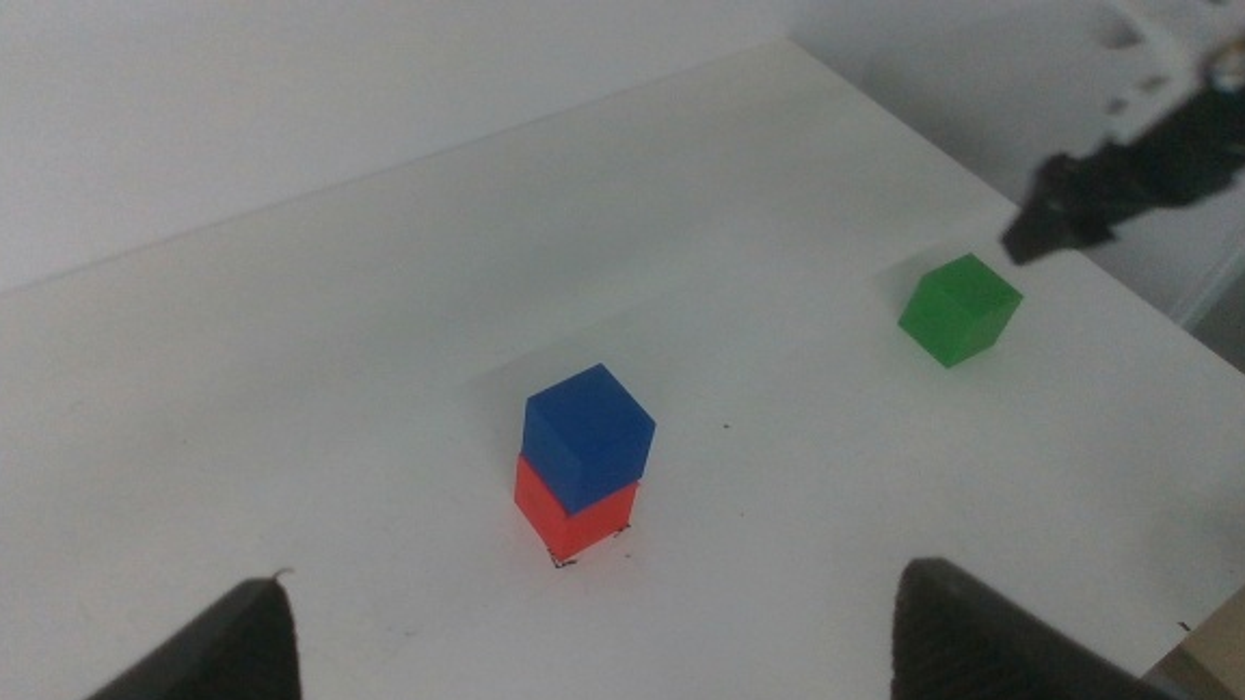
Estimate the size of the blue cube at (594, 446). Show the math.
True size ≈ 6.9 cm
Opposite edges: (549, 388), (625, 486)
Size in the image = sqrt((625 - 549)^2 + (486 - 388)^2) = 124 px
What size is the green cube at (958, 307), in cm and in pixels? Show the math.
True size ≈ 6.6 cm
Opposite edges: (926, 347), (989, 271)
Size in the image = sqrt((989 - 926)^2 + (347 - 271)^2) = 99 px
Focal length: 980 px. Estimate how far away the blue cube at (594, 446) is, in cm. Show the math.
Distance = focal length * true size / size in the image = 980 * 6.9 / 124 = 54.5 cm
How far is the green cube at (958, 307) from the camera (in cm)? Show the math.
Distance = focal length * true size / size in the image = 980 * 6.6 / 99 = 65.3 cm
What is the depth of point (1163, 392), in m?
0.696
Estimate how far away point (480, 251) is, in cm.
74.6
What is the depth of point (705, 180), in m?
0.810
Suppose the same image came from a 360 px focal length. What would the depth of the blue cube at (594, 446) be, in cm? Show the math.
Distance = focal length * true size / size in the image = 360 * 6.9 / 124 = 20.0 cm
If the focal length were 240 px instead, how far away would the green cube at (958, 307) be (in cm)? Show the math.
Distance = focal length * true size / size in the image = 240 * 6.6 / 99 = 16.0 cm
